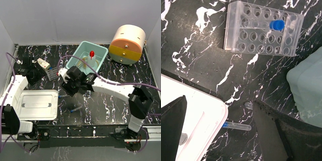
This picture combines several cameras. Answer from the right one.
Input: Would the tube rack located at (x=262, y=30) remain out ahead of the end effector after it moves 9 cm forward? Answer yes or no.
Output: Yes.
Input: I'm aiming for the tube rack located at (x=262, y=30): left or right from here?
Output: That's right.
